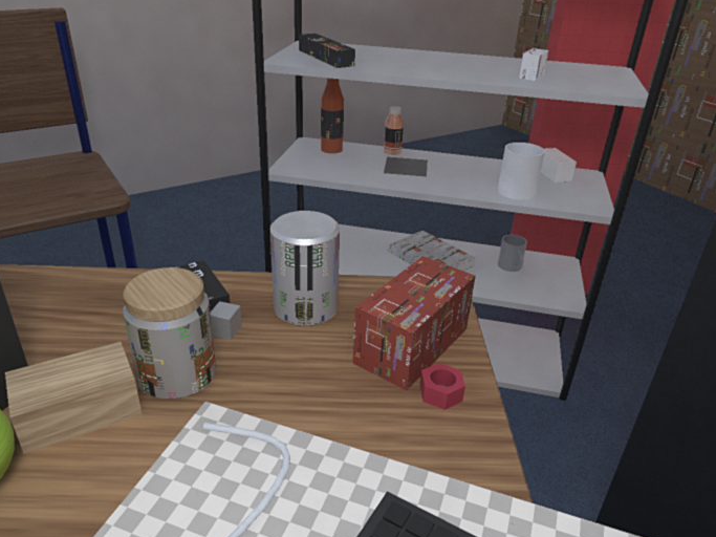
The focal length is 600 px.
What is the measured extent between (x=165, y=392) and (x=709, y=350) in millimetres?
640

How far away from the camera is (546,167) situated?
4.982ft

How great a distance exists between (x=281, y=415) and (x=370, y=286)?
0.238 metres

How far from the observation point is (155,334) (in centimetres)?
51.4

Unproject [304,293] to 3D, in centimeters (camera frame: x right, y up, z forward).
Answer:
(-5.7, -2.6, 63.8)

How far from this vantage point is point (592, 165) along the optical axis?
1.806 metres

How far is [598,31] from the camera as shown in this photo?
5.284ft

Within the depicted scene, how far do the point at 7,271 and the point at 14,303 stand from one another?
8.0 centimetres

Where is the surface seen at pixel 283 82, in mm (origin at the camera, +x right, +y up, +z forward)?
(-339, 846, 2739)

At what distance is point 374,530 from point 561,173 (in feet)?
4.051

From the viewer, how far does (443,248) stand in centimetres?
167.6

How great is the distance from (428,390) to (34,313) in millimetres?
446

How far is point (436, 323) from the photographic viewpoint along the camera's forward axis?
588 mm

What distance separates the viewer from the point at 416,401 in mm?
573

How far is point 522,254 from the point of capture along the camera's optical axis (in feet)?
5.178

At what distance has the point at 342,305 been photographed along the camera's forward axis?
703 mm

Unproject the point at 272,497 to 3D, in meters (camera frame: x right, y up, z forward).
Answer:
(-0.068, -0.180, 0.468)
